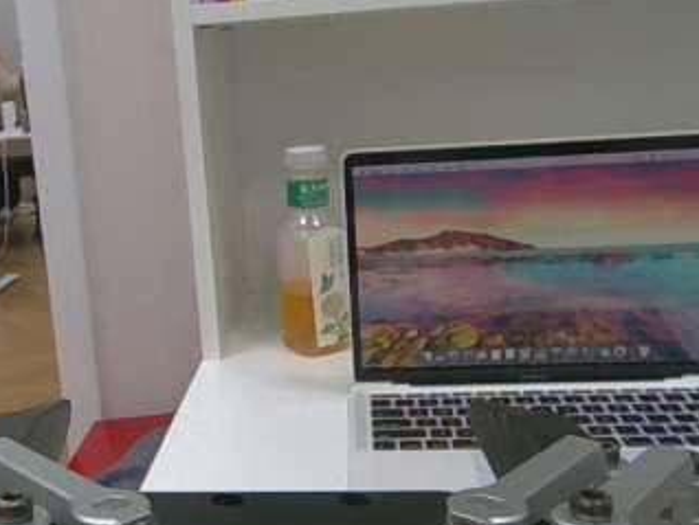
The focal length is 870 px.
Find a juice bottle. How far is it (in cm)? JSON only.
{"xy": [315, 310], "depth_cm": 83.8}
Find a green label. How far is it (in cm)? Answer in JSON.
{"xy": [304, 190], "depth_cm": 83.4}
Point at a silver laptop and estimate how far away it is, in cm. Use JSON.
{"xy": [555, 273], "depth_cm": 69.6}
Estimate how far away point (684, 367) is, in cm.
70.3
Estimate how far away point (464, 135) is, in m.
1.01
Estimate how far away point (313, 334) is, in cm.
84.5
